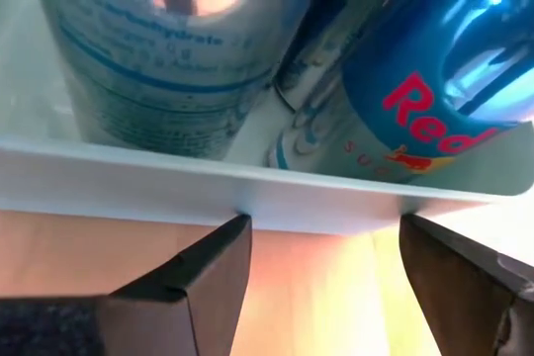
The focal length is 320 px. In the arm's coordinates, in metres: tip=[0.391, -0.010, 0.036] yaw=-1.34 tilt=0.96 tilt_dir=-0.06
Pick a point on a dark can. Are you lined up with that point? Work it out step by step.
Dark can: at (461, 67)
Where the gripper would land, going straight down: (282, 264)
Gap right in the image ≈ 0.004 m
Gap up in the image ≈ 0.018 m
Image right, in the arm's axes = (cos(yaw), sin(yaw)) = (cos(-1.34), sin(-1.34)) = (0.229, -0.973)
Image up, in the arm's axes = (-sin(yaw), cos(yaw)) = (0.973, 0.229)
Move = gap right · image right + gap up · image up = 0.004 · (0.229, -0.973) + 0.018 · (0.973, 0.229) = (0.018, 0.000) m
Target = tip + move = (0.391, -0.010) + (0.018, 0.000) = (0.409, -0.010) m
Length of the move = √(0.018² + 0.000²) = 0.018 m
Lined up (within 0.02 m)? 0.018 < 0.02, so yes
